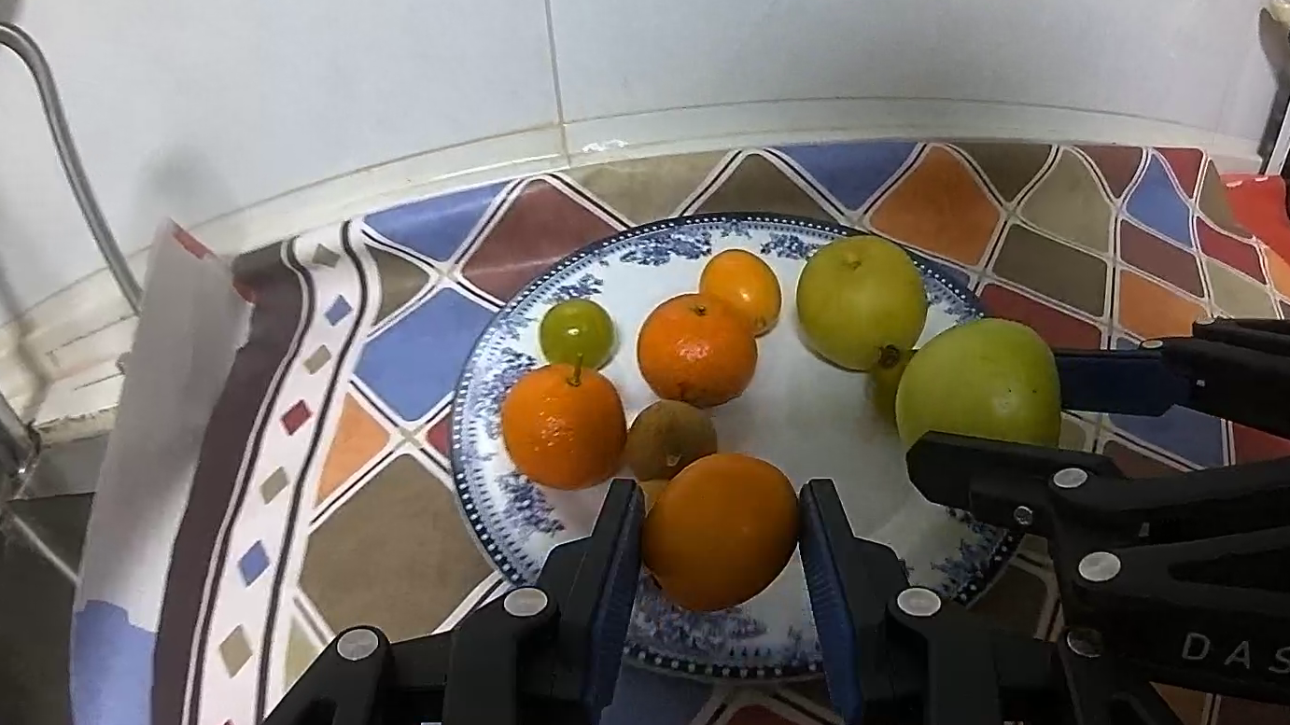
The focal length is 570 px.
Would the green apple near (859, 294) be in the half of this photo touching the neighbouring image if the neighbour went on the right?
Answer: yes
Nudging the green apple so it sits nearer the image's vertical centre line means moving it which way, left or right?
Answer: left
